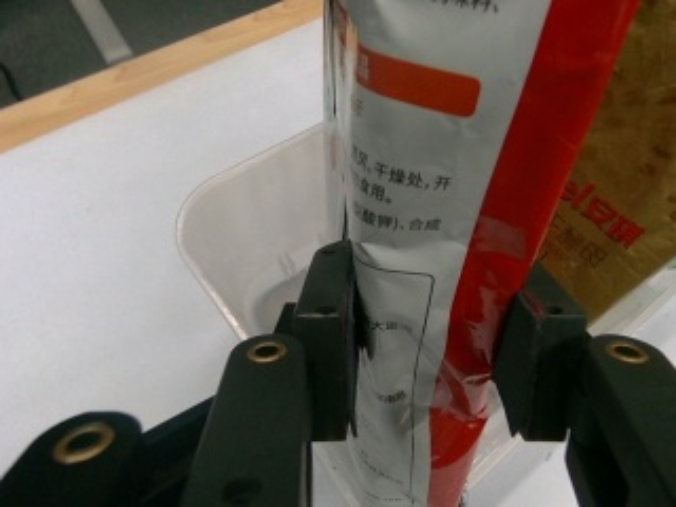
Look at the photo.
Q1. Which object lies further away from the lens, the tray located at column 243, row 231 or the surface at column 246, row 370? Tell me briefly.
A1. Farther: the tray located at column 243, row 231

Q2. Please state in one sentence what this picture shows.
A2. A black two-jawed gripper holds a red and white plastic package printed with Chinese text above a translucent container on a white surface.

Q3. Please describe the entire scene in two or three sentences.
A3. In the foreground, the dark jaws of a gripper are closed around a glossy red and white packet bearing Chinese characters. Behind it, a translucent plastic container and a gold-coloured package with red lettering can be seen. The white surface beneath them has a wooden edge, with a dark grey floor visible beyond it.

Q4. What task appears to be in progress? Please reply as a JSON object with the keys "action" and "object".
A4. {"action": "picking up or placing", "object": "packaged item"}

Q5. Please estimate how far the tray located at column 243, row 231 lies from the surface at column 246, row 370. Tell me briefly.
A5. I get 13.9 cm.

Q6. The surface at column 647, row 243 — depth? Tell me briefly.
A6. That's 15.4 cm.

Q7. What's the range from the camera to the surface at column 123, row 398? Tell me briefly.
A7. Maybe 23.0 cm.

